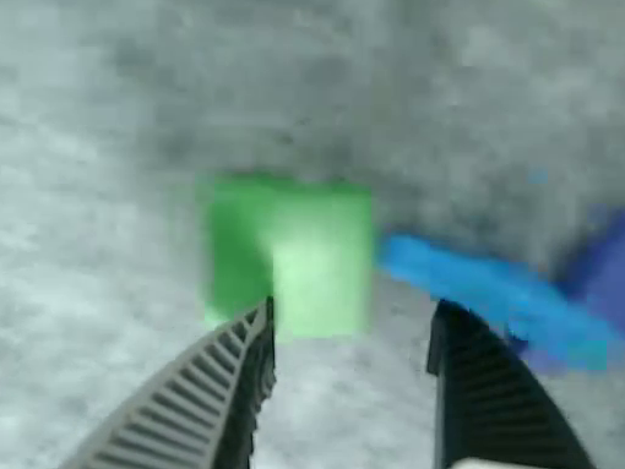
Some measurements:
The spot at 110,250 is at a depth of 0.111 meters.
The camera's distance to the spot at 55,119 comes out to 0.099 meters.
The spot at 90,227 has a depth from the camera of 0.109 meters.
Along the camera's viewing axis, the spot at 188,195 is 0.106 meters out.
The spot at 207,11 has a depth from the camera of 0.091 meters.
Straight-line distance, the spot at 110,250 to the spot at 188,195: 0.020 meters.
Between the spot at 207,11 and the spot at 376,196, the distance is 0.044 meters.
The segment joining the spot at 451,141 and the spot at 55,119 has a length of 0.071 meters.
